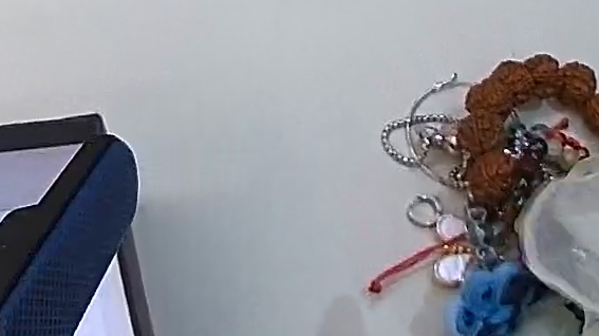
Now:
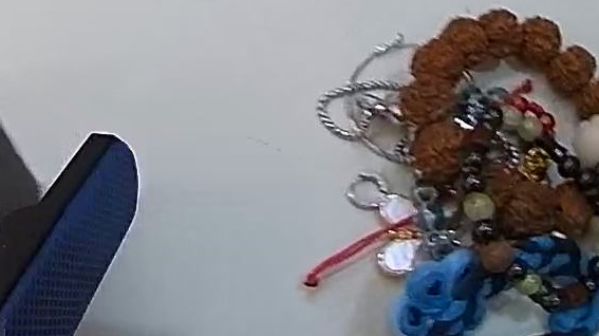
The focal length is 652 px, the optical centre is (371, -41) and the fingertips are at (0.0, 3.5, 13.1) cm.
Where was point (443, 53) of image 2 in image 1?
[495, 91]
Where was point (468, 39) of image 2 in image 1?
[517, 80]
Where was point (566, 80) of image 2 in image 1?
out of view
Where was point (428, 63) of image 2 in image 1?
[481, 100]
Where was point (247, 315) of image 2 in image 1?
[315, 315]
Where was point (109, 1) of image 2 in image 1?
[186, 32]
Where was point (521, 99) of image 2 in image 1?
[560, 134]
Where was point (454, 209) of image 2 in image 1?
[502, 228]
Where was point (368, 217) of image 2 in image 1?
[425, 233]
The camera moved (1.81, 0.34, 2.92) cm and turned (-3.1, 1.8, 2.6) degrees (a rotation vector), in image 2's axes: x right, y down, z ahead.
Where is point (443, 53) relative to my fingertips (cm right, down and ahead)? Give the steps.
Same point in image 1: (495, 91)
Lens distortion: too large to triangulate
Depth by eye ≈ 22.2 cm
Right of the camera = (x − centre x) × depth ÷ focal length = (443 − 371) × 22.2 ÷ 652 = 2.5 cm
Down from the camera = (y − centre y) × depth ÷ focal length = (53 − (-41)) × 22.2 ÷ 652 = 3.2 cm
Offset = (right, down, depth) − fingertips = (2.5, 3.2, 22.2) − (0.0, 3.5, 13.1) = (2.5, -0.3, 9.1) cm
Between the fingers? no
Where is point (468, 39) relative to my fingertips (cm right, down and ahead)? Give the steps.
Same point in image 1: (517, 80)
Lens distortion: too large to triangulate
Depth by eye ≈ 23.2 cm
Right of the camera = (x − centre x) × depth ÷ focal length = (468 − 371) × 23.2 ÷ 652 = 3.5 cm
Down from the camera = (y − centre y) × depth ÷ focal length = (39 − (-41)) × 23.2 ÷ 652 = 2.8 cm
Offset = (right, down, depth) − fingertips = (3.5, 2.8, 23.2) − (0.0, 3.5, 13.1) = (3.5, -0.7, 10.1) cm
Between the fingers? no
